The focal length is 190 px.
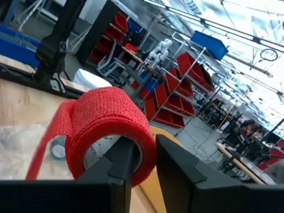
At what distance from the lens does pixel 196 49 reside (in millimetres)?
3368

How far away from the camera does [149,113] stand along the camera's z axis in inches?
136.47

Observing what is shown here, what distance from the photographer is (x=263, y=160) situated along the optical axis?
3.048 meters

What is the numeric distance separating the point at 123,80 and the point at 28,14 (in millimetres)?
2396

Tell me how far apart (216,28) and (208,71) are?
1.392 meters

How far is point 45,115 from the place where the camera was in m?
0.527

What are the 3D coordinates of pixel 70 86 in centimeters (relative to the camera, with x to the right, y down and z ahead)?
(-29.2, -8.1, 76.2)

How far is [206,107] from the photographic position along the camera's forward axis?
4.804 metres

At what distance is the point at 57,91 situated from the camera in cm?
65.8

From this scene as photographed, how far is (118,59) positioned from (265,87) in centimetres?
326.1

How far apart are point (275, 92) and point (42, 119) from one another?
4914 mm

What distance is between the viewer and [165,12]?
514.3 centimetres

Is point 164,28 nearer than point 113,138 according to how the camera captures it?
No

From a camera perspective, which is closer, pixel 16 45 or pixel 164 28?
pixel 16 45

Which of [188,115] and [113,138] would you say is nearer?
[113,138]

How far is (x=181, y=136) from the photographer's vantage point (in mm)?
4404

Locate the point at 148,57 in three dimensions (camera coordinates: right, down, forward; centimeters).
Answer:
(12.0, -90.8, 359.1)
